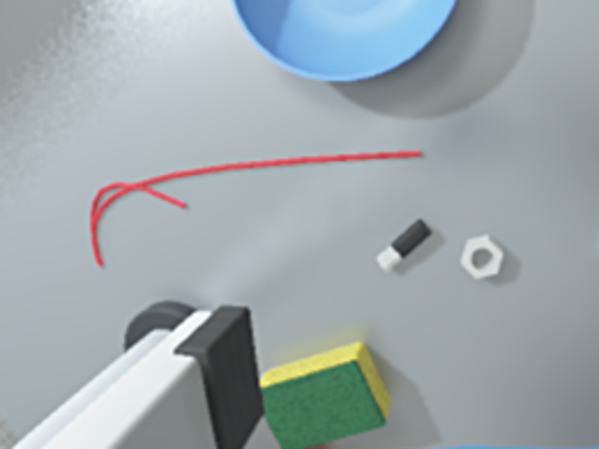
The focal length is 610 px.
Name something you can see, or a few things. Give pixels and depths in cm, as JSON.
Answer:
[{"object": "plug", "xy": [404, 245], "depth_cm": 42.7}, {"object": "nut", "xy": [482, 268], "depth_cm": 42.0}, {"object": "sponge", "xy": [323, 397], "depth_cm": 44.0}]

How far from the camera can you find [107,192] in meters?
0.496

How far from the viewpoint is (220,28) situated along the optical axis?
1.451ft

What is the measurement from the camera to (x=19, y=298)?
0.548 m

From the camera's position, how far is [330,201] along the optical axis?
44.7cm

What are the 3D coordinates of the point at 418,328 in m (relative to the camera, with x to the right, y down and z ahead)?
(0.087, 0.079, 0.450)

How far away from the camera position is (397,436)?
47.5 centimetres

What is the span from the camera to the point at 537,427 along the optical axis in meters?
0.444

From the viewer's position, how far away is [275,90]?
44.1 centimetres

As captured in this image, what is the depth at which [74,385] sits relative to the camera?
1.809 feet

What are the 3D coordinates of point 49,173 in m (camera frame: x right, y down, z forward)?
(-0.223, -0.038, 0.509)
